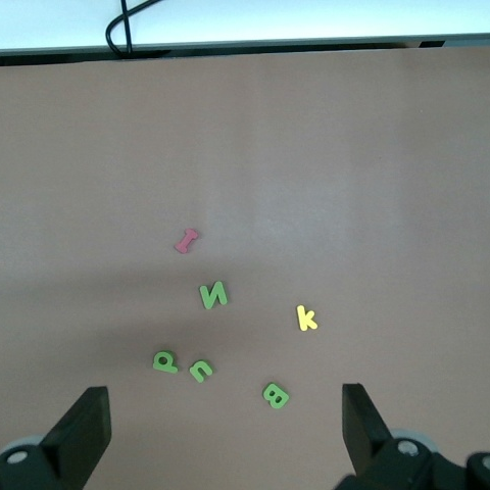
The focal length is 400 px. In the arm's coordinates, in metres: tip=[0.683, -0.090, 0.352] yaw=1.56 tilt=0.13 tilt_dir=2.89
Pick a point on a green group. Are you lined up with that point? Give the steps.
Green group: at (215, 296)
Where the gripper would land: (234, 296)
Offset right in the image ≈ -0.024 m
Offset up in the image ≈ 0.001 m
Image right, in the arm's axes = (cos(yaw), sin(yaw)) = (cos(1.56), sin(1.56)) = (0.011, 1.000)
Image up, in the arm's axes = (-sin(yaw), cos(yaw)) = (-1.000, 0.011)
Move = offset right · image right + offset up · image up = -0.024 · (0.011, 1.000) + 0.001 · (-1.000, 0.011) = (-0.001, -0.024) m
Goal = tip + move = (0.683, -0.090) + (-0.001, -0.024) = (0.682, -0.114) m
Length of the move = √((-0.001)² + (-0.024)²) = 0.024 m
Lined up (within 0.02 m)? 0.024 ≥ 0.02, so no
